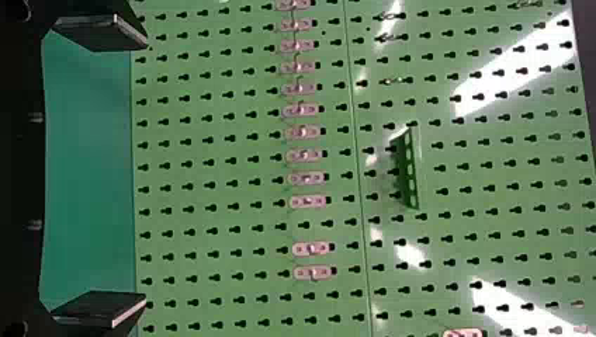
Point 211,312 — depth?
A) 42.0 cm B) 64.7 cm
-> B)
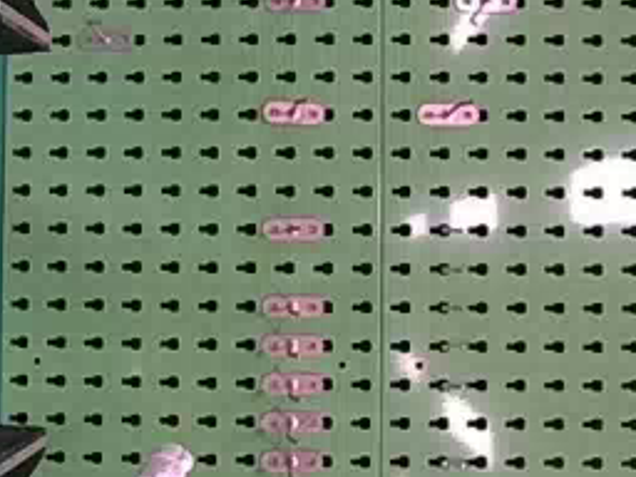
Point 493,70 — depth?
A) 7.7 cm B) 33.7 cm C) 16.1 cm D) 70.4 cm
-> D)
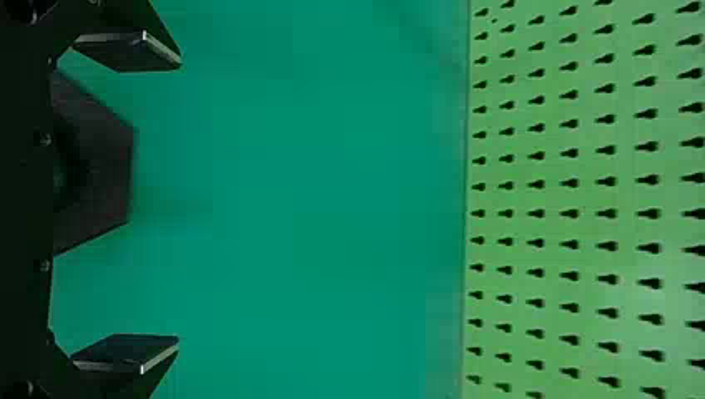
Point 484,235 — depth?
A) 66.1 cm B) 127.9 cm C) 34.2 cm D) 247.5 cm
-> A)
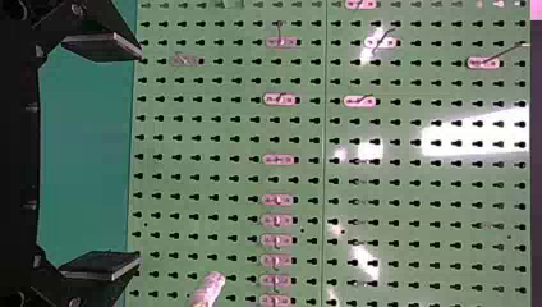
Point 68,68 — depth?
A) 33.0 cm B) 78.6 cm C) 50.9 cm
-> C)
